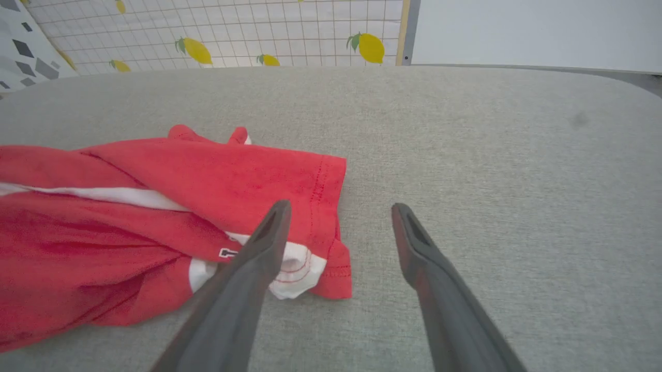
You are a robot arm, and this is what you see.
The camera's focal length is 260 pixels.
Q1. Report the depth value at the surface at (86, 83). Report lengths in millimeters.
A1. About 372 mm

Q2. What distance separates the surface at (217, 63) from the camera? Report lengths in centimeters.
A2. About 90.0 cm

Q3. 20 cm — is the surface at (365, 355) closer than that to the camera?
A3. Yep

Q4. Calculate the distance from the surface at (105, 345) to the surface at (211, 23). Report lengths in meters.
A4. About 0.938 m

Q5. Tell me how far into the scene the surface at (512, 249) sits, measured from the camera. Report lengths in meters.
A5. About 0.154 m

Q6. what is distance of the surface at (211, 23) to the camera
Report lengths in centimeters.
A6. About 80.1 cm

